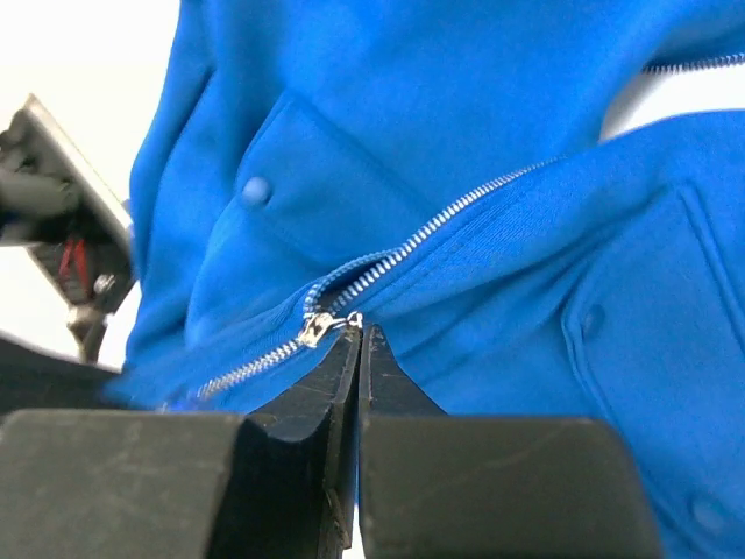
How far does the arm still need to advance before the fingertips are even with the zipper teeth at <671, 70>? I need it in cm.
The zipper teeth at <671, 70>: 13.6 centimeters.
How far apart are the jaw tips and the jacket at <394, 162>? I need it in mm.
Around 131 millimeters, I'd say.
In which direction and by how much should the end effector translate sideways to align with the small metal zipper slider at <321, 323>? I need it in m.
About 0.015 meters to the left, I think.
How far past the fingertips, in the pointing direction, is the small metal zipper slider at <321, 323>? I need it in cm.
Around 0.6 centimeters to go.
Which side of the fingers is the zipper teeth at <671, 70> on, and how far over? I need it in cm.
14.4 centimeters to the right to line up with the zipper teeth at <671, 70>.
